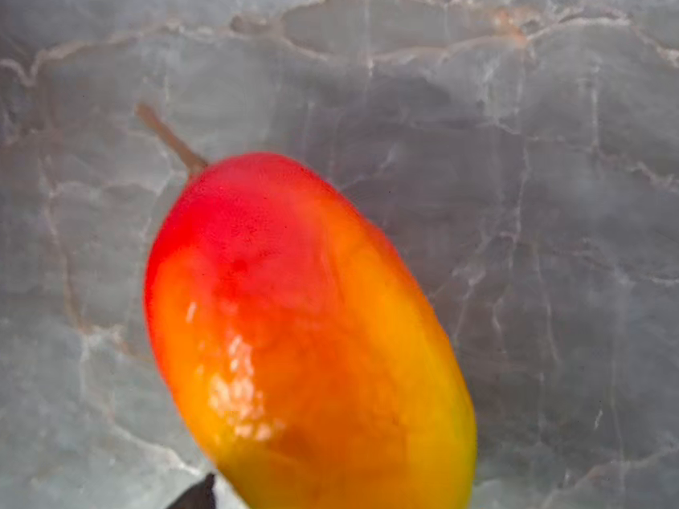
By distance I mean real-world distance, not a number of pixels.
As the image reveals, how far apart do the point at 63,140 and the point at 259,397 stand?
0.098 metres

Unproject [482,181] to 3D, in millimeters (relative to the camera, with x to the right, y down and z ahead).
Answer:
(34, -16, 123)

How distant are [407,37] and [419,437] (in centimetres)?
8.6

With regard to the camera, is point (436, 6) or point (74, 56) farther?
point (74, 56)

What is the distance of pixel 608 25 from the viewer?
0.114 metres

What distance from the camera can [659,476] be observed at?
0.112 metres

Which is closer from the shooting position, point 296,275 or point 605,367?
point 296,275

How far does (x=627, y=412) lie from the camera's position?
0.114m

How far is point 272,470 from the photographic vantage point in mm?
93

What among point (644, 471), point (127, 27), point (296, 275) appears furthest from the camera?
point (127, 27)

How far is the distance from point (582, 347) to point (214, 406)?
77 mm

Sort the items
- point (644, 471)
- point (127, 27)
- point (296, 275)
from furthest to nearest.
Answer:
1. point (127, 27)
2. point (644, 471)
3. point (296, 275)

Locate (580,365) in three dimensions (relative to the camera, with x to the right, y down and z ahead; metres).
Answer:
(0.055, 0.024, 0.117)

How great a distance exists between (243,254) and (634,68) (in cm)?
9.4

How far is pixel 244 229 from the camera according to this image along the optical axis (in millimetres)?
96

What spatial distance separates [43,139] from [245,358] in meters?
0.098

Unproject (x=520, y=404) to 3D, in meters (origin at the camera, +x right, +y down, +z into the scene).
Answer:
(0.042, 0.032, 0.121)

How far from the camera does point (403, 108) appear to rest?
0.129 m

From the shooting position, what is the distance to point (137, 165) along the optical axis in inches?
5.86

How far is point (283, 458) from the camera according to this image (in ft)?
0.302

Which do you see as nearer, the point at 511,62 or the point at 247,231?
the point at 247,231

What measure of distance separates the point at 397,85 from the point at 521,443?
0.275ft

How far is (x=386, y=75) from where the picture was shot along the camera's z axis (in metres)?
0.130
